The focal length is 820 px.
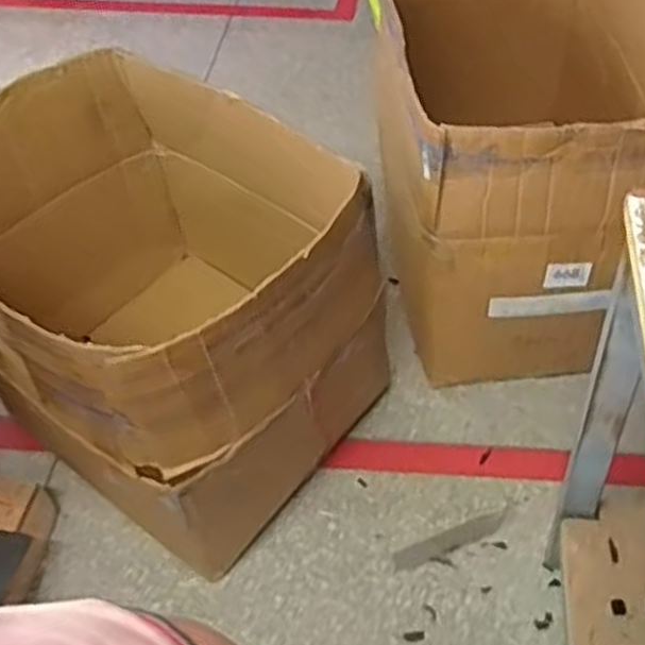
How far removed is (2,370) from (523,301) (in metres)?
0.752

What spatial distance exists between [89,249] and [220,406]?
1.965ft

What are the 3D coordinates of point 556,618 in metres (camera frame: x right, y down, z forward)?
(0.347, 0.431, 1.209)

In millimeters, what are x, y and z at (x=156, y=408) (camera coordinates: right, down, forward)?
(-194, 99, 1024)

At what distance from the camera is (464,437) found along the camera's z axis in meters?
1.412

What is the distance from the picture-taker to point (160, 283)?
1.656 m

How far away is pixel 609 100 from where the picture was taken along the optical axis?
1609 mm

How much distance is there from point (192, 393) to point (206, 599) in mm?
423

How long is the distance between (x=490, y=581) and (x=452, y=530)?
0.316 ft

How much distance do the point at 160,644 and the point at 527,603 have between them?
1016 millimetres

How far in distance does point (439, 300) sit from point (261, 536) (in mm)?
465

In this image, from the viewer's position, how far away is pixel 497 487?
1.349 m

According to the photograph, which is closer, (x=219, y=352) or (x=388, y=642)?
(x=219, y=352)

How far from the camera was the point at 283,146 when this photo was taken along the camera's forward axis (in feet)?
3.890

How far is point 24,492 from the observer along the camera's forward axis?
1.304 meters

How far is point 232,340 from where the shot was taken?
3.289 ft

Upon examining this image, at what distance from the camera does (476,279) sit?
123.1cm

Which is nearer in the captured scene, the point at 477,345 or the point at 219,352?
the point at 219,352

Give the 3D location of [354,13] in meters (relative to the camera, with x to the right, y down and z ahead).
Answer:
(0.091, -0.853, 2.179)

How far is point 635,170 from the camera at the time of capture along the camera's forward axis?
1068 millimetres
